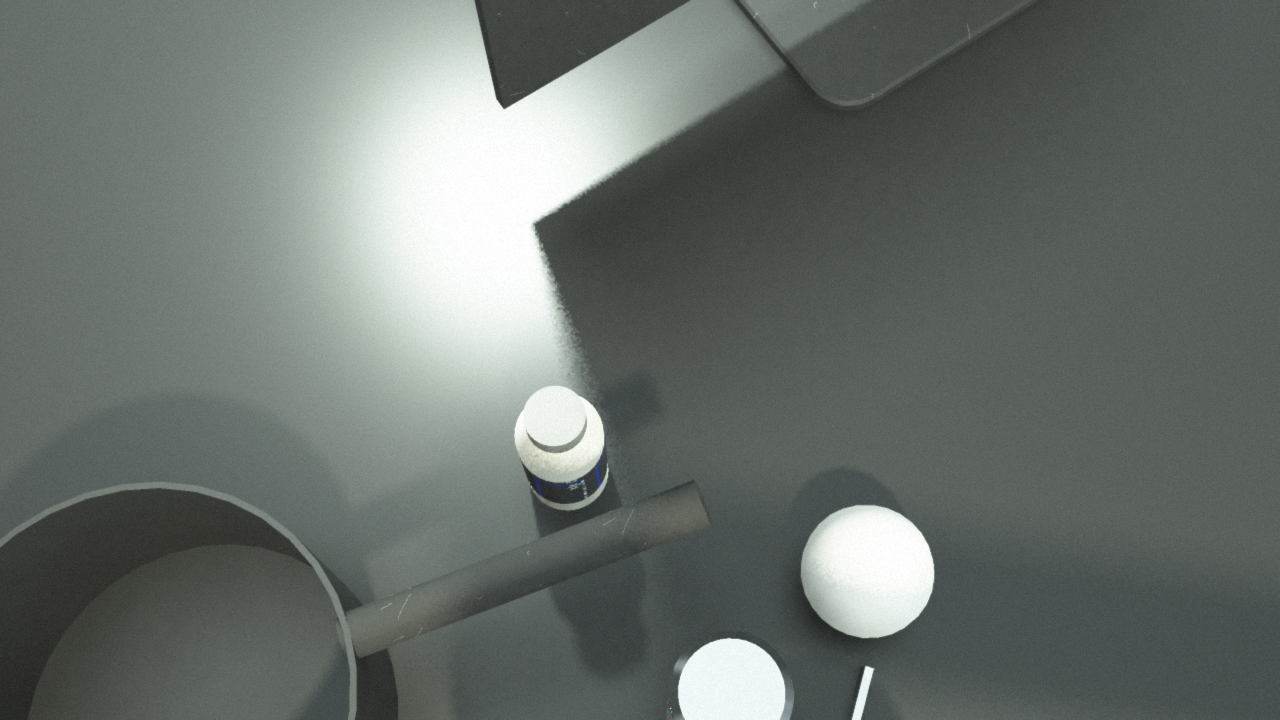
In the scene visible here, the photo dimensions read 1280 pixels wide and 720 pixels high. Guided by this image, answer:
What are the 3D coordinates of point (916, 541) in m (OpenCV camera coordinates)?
(0.137, 0.090, 0.660)

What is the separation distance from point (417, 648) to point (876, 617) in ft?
0.78

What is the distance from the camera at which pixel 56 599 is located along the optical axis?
0.68 m

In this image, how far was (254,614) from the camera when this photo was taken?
2.313 feet

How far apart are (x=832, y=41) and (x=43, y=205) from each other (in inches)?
18.96

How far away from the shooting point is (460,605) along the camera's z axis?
1.927ft

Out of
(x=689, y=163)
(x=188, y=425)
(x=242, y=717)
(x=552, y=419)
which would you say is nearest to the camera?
(x=552, y=419)

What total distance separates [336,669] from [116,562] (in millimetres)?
127

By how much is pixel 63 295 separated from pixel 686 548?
15.27 inches

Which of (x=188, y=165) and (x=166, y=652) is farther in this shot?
(x=188, y=165)

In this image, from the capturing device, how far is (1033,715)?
0.69 metres

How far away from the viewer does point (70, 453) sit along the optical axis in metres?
0.74

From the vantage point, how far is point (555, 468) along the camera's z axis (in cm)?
65.5

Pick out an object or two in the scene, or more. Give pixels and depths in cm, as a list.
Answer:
- ball [867, 571]: 64.6 cm

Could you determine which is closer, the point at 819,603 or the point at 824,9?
the point at 819,603

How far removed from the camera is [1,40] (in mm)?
831

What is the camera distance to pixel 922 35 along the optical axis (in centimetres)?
81.2

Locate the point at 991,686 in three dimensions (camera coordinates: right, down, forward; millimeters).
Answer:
(182, 169, 692)
